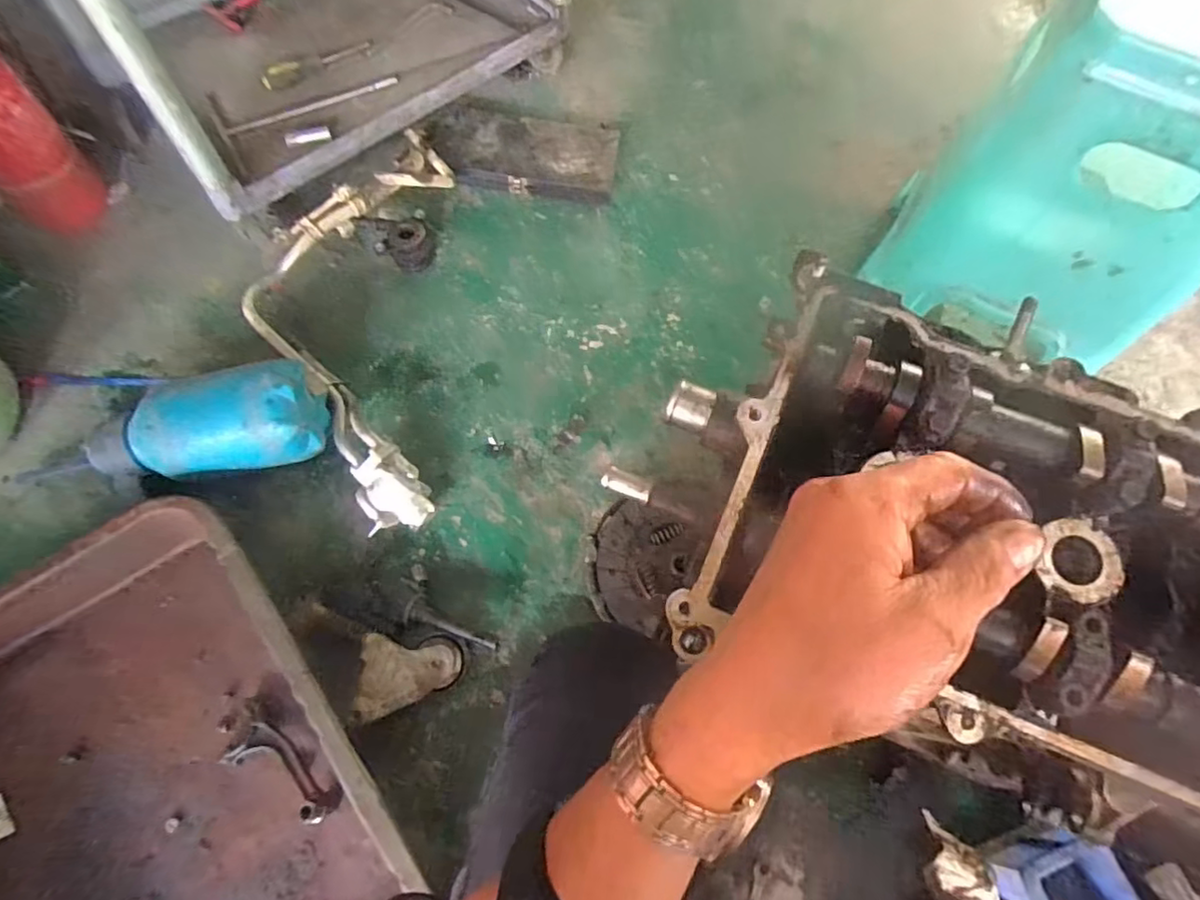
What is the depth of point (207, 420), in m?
0.730
